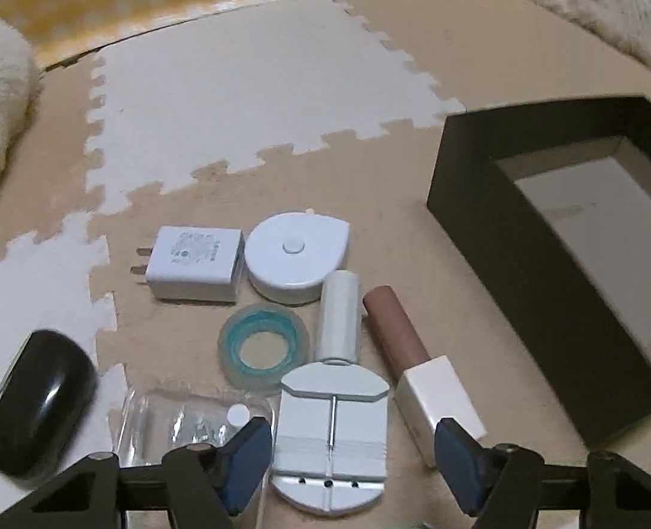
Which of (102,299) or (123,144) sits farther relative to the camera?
(123,144)

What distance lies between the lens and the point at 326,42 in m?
0.41

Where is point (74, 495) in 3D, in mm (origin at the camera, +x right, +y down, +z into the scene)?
(-56, 48, 77)

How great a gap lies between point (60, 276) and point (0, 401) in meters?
0.10

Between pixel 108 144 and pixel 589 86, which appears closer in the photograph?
pixel 108 144

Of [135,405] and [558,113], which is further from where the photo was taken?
[558,113]

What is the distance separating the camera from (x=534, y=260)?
188 mm

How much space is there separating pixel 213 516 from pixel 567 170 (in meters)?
0.33

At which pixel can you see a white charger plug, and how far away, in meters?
(193,264), 0.220 meters

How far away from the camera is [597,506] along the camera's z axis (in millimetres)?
64

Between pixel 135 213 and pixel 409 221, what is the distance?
0.573ft

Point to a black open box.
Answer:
(613,258)

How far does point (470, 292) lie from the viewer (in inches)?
9.33

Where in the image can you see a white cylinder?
(338, 321)

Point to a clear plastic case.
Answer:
[187,426]

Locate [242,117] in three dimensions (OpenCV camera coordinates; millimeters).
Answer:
(-65, -115, 332)

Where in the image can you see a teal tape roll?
(262, 345)

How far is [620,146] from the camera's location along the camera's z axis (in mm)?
302

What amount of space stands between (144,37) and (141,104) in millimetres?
159

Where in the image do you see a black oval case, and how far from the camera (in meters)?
[37,405], 0.168 meters

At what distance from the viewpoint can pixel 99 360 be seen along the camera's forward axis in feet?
0.70

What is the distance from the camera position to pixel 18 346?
21.5cm

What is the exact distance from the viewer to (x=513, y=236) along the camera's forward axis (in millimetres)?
199
